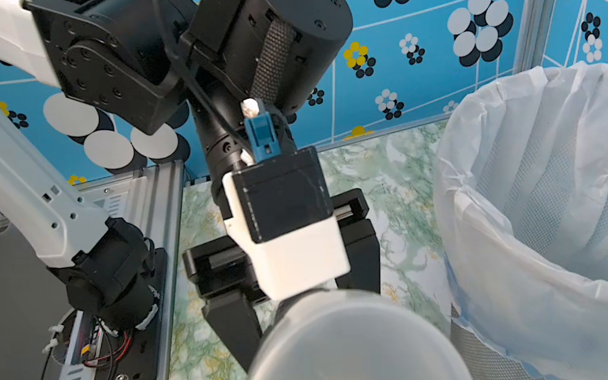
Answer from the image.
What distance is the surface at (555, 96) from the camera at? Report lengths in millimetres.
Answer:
342 millimetres
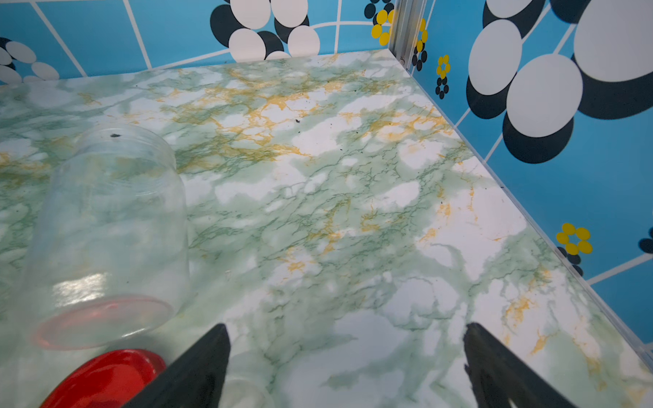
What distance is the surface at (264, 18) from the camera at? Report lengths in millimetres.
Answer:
384 millimetres
